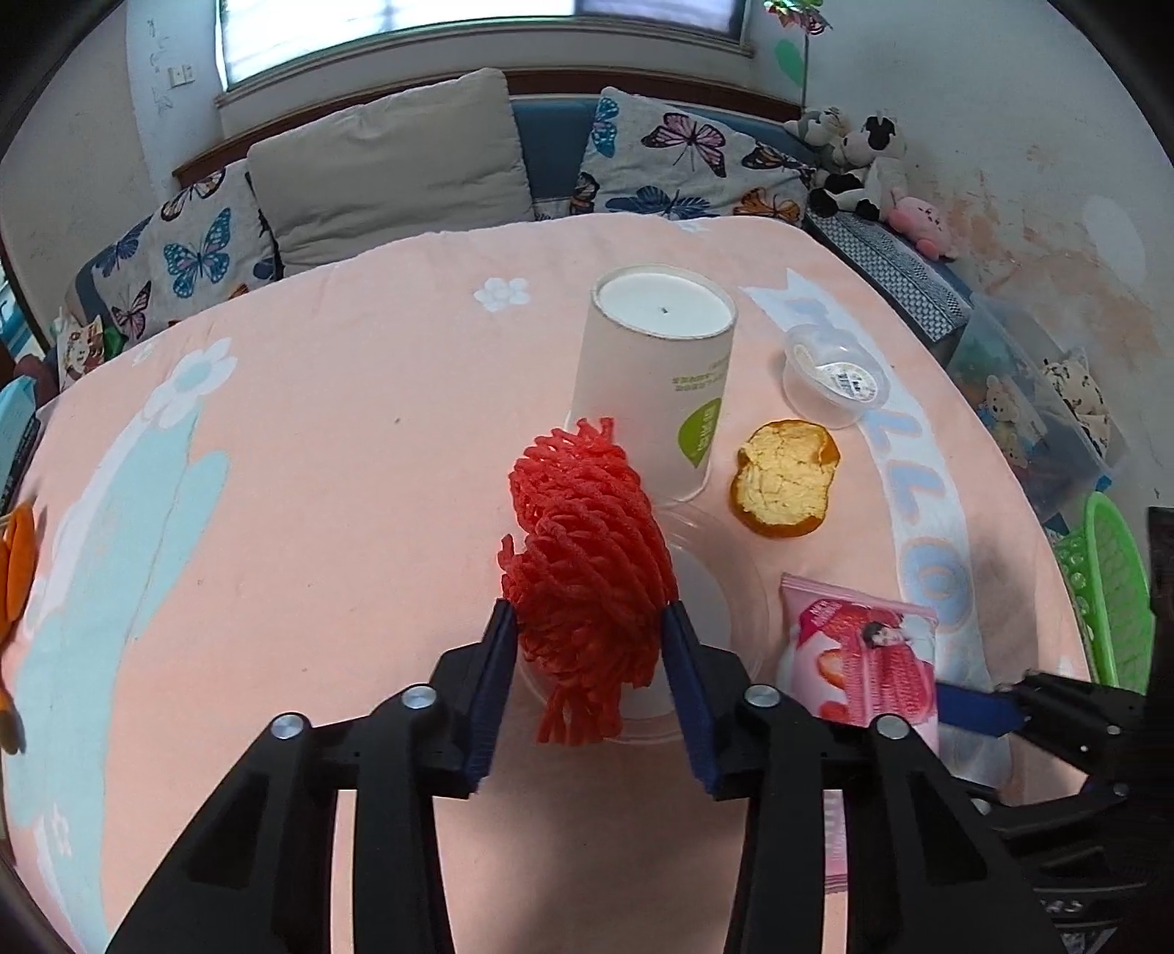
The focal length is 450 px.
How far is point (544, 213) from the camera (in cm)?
90.2
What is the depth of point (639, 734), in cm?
14.3
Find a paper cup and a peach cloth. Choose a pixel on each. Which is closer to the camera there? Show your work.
Paper cup: at (658, 336), depth ~ 13.3 cm
Peach cloth: at (376, 409), depth ~ 22.0 cm
Depths: 13.3 < 22.0
Closer to the camera: paper cup
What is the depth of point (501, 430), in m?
0.214
